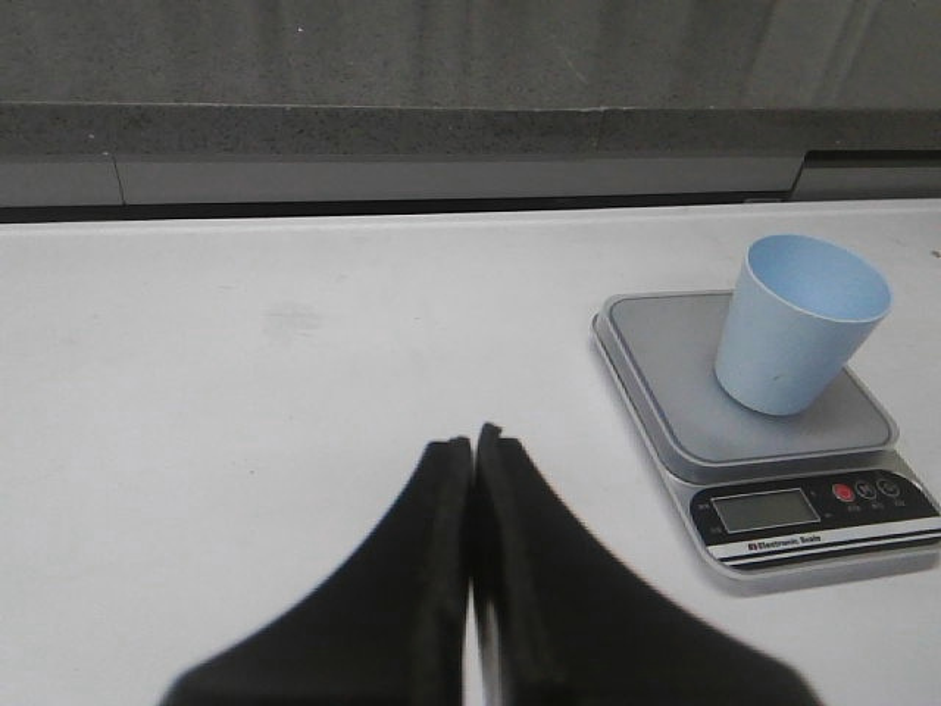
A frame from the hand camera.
<question>Estimate the camera-relative 3D coordinates of the cup. Units: cm. Axes: x right, y up, z backward.</question>
<answer>[16.3, -2.0, -38.2]</answer>
